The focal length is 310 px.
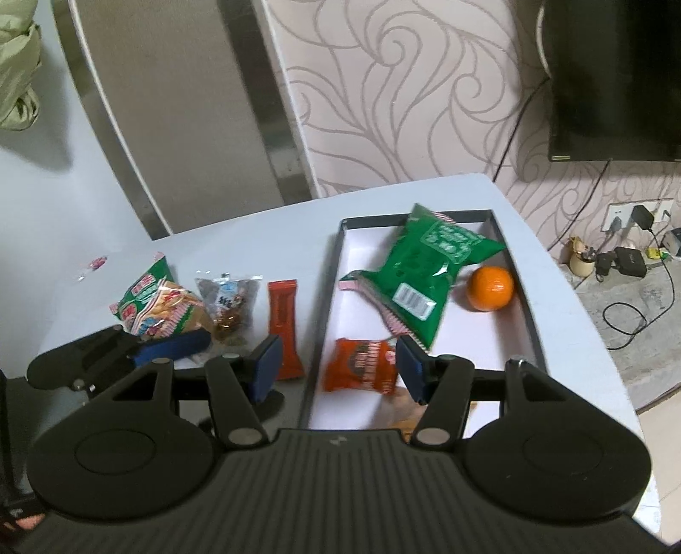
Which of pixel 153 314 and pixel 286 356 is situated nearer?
pixel 286 356

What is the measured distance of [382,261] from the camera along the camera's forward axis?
0.35m

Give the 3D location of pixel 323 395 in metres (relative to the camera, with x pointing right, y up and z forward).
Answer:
(-0.013, -0.101, 0.240)

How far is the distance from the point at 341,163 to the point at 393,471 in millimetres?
578

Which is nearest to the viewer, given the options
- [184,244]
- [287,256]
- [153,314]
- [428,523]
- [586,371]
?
[428,523]

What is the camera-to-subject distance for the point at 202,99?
1.426ft

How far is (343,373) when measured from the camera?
234 mm

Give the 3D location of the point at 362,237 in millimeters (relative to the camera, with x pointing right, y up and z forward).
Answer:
(26, 35, 359)

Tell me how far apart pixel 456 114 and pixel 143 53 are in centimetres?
56.2

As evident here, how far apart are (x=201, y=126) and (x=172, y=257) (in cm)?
22.6

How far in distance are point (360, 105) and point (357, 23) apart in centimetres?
15.1

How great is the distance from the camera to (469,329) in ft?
0.85

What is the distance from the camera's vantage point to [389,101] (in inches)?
19.38

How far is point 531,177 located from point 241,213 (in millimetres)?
605

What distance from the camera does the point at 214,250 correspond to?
445 mm

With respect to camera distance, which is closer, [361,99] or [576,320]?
[576,320]

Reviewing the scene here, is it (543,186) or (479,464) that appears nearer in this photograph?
(479,464)

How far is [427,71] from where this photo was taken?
0.45 m

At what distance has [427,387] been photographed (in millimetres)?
91

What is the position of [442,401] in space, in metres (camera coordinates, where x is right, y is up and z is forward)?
(0.025, -0.032, 0.069)

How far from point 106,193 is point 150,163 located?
20.7 centimetres

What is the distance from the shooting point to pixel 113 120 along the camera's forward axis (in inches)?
17.24

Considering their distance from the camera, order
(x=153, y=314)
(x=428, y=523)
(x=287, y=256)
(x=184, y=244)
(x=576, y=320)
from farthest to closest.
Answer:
1. (x=184, y=244)
2. (x=287, y=256)
3. (x=153, y=314)
4. (x=576, y=320)
5. (x=428, y=523)
